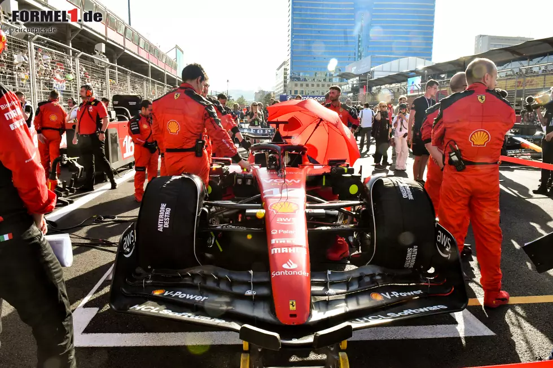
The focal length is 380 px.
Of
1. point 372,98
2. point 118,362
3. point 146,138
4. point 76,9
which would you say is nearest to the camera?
point 118,362

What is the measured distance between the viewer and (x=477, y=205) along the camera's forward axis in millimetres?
3191

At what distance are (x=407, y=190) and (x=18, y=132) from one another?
2625 millimetres

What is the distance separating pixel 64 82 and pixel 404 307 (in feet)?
35.8

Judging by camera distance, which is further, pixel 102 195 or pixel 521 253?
pixel 102 195

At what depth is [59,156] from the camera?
6.82 metres

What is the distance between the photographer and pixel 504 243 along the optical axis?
4.64 metres

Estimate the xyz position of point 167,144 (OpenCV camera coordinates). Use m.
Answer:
(-1.24, -0.45, 4.36)

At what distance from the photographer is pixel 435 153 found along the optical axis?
3.59m

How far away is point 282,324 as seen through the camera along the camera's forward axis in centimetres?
223

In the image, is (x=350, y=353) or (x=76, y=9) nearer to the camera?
(x=350, y=353)

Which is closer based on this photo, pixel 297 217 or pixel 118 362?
pixel 118 362

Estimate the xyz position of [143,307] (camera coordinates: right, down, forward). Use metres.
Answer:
(-0.84, 0.78, 2.41)

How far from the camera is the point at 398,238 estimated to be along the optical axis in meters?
2.91

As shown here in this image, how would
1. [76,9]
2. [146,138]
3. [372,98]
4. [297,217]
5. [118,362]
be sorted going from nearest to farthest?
[118,362]
[297,217]
[146,138]
[76,9]
[372,98]

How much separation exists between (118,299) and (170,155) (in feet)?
7.02

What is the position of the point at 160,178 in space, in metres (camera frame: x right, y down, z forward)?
(-0.99, -0.05, 3.26)

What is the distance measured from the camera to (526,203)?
6.69m

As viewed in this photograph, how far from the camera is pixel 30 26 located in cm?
1712

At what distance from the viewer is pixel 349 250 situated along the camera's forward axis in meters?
4.30

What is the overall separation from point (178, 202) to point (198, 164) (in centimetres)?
141

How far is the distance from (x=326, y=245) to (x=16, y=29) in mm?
7881

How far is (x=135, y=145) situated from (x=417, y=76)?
3272 centimetres
